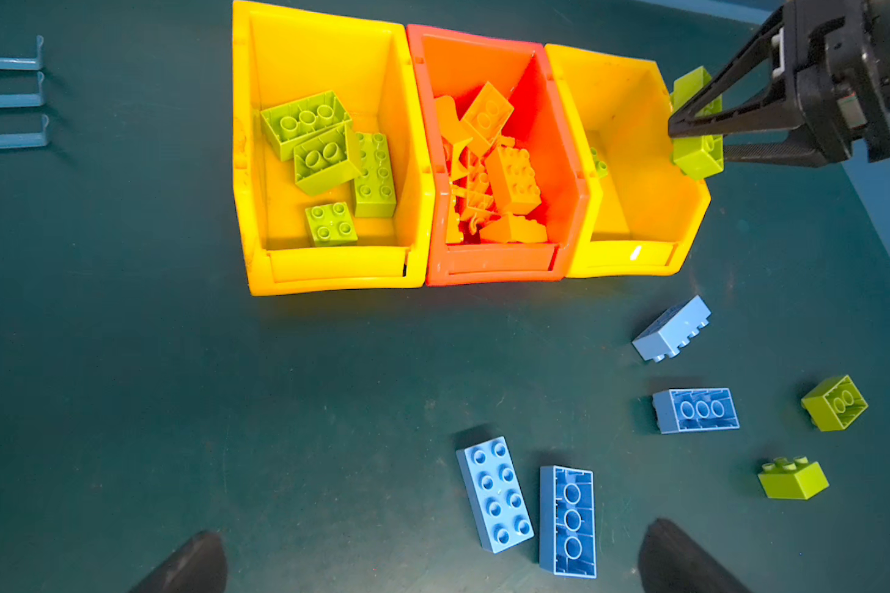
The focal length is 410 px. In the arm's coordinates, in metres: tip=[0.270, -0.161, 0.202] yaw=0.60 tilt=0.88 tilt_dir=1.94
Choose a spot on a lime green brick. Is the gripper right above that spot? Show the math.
Lime green brick: pixel (375, 200)
Spot straight below the gripper: (344, 498)
Gap right in the picture ≈ 0.008 m
Gap up in the picture ≈ 0.197 m
Picture right, in the arm's axes = (cos(yaw), sin(yaw)) = (cos(0.60), sin(0.60)) = (0.825, 0.565)
Picture up, in the arm's axes = (-sin(yaw), cos(yaw)) = (-0.565, 0.825)
Move = gap right × picture right + gap up × picture up = 0.008 × (0.825, 0.565) + 0.197 × (-0.565, 0.825) = (-0.105, 0.167) m
New position = tip + move = (0.270, -0.161) + (-0.105, 0.167) = (0.165, 0.006) m
Distance to move = √((-0.105)² + 0.167²) = 0.197 m
Lined up (within 0.02 m)? 0.197 ≥ 0.02, so no
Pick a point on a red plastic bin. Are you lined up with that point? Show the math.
Red plastic bin: pixel (456, 60)
Spot straight below the gripper: (344, 498)
Gap right in the picture ≈ 0.061 m
Gap up in the picture ≈ 0.298 m
Picture right, in the arm's axes = (cos(yaw), sin(yaw)) = (cos(0.60), sin(0.60)) = (0.825, 0.565)
Picture up, in the arm's axes = (-sin(yaw), cos(yaw)) = (-0.565, 0.825)
Move = gap right × picture right + gap up × picture up = 0.061 × (0.825, 0.565) + 0.298 × (-0.565, 0.825) = (-0.118, 0.280) m
New position = tip + move = (0.270, -0.161) + (-0.118, 0.280) = (0.152, 0.119) m
Distance to move = √((-0.118)² + 0.280²) = 0.304 m
Lined up (within 0.02 m)? 0.304 ≥ 0.02, so no
